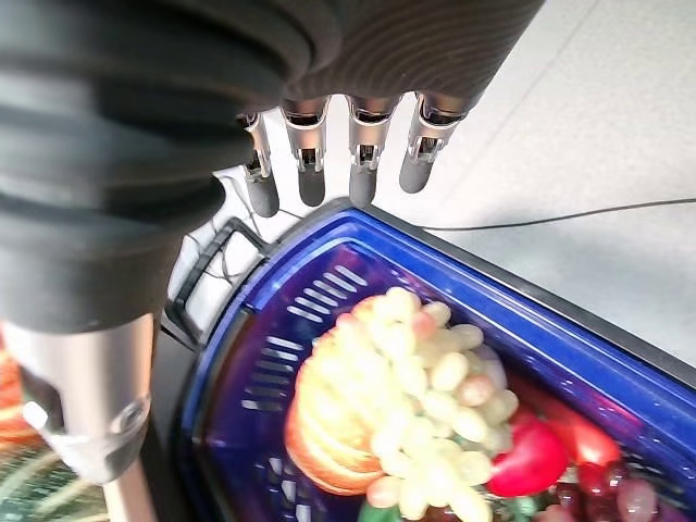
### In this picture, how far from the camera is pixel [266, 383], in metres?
Around 0.410 metres.

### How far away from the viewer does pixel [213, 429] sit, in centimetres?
Around 35.8 centimetres.

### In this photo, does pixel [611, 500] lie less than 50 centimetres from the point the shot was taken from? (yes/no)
Yes.

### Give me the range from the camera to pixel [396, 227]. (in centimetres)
Around 31.3 centimetres.

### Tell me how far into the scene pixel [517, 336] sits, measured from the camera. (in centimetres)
Around 26.3 centimetres.

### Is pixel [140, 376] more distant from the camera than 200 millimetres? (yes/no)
No.

